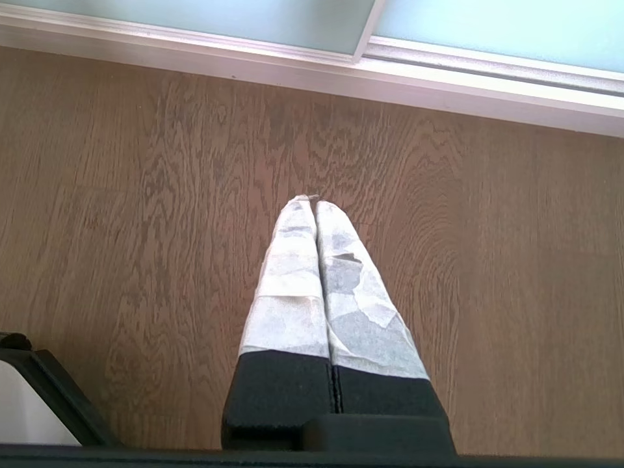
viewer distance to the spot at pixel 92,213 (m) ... 0.608
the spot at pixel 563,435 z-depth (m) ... 0.644
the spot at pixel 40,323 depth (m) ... 0.568
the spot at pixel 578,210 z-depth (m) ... 0.714
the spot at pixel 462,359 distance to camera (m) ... 0.645
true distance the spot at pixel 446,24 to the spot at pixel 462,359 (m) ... 0.469
